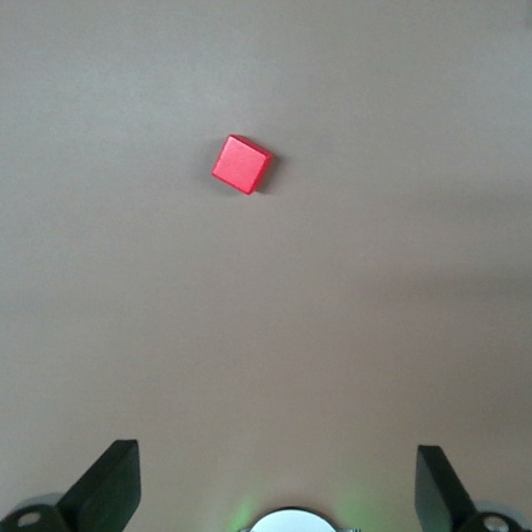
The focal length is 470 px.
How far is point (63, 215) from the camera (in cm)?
59.4
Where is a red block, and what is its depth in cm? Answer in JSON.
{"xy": [244, 162], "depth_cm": 51.5}
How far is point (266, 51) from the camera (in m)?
0.525
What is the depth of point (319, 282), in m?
0.605
